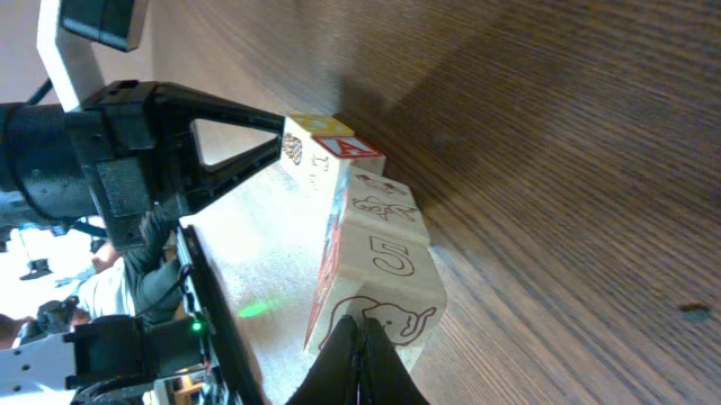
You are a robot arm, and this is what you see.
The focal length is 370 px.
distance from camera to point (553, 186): 0.119 m
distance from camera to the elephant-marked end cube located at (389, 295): 0.094 m
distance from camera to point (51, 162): 0.166 m
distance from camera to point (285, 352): 0.327 m
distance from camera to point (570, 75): 0.111 m
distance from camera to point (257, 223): 0.352 m
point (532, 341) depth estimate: 0.131 m
